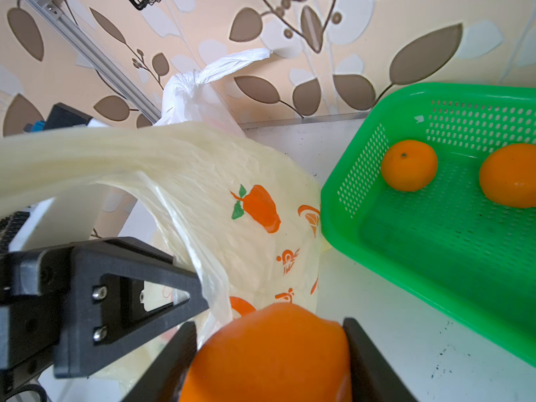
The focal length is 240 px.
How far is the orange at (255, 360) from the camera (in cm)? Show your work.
True size ~ 5.2 cm
Edge pixels: (193, 360), (349, 360)
Apparent size = 349 - 193 = 156 px
Depth = focal length * true size / apparent size = 240 * 5.2 / 156 = 8.0 cm
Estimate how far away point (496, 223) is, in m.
0.311
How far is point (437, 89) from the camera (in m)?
0.333
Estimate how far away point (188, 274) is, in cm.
15.4
